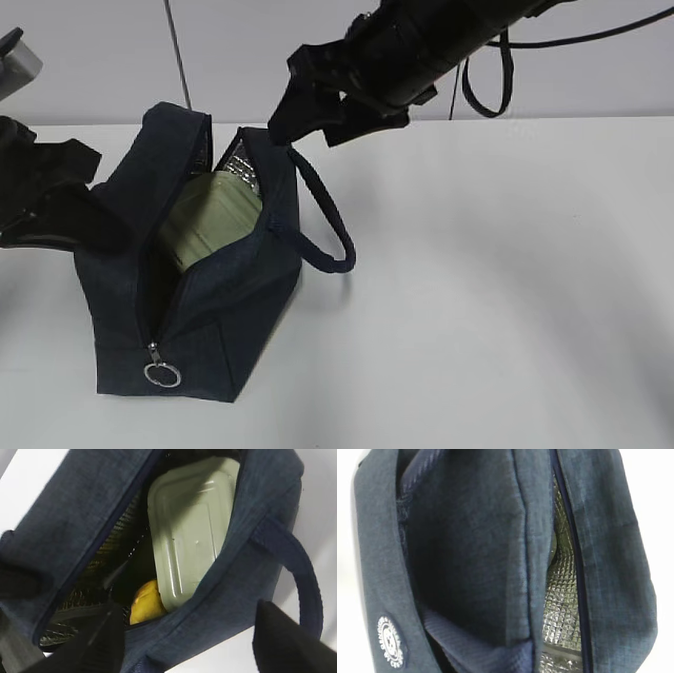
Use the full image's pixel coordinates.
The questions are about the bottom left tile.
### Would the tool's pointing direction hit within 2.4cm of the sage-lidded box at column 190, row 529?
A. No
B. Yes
B.

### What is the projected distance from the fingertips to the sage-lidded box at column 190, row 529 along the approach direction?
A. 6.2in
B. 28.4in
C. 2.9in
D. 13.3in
A.

